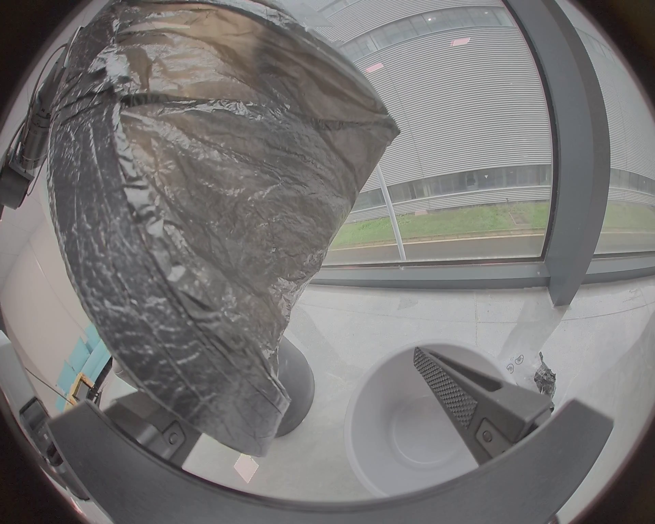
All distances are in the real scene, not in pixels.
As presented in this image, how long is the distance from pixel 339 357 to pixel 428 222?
1.717ft

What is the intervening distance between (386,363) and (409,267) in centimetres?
47.6

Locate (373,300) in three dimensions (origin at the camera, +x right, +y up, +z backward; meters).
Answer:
(0.177, -0.139, -0.655)

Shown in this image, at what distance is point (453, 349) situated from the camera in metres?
0.208

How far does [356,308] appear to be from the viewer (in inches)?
26.05

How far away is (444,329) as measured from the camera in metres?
0.440

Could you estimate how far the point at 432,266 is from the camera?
0.583m

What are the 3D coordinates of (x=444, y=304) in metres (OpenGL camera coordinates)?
(0.375, -0.132, -0.497)

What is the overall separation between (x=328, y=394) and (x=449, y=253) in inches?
24.01

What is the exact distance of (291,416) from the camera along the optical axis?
0.356m

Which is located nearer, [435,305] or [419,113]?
[419,113]

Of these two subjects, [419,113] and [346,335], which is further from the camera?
[346,335]

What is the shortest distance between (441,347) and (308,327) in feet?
1.790

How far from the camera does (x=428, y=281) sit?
0.551 meters

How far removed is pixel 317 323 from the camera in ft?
2.244

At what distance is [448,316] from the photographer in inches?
18.17

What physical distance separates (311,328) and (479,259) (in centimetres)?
66.7

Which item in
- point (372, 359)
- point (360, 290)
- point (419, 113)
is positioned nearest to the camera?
point (419, 113)

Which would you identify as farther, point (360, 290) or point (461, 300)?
point (360, 290)

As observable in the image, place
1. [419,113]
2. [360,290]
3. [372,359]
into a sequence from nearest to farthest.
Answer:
[419,113], [372,359], [360,290]

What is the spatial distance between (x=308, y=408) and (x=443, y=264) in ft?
2.073

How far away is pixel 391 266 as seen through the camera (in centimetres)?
68.8

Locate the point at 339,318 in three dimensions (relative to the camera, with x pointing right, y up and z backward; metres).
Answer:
(0.048, -0.209, -0.657)
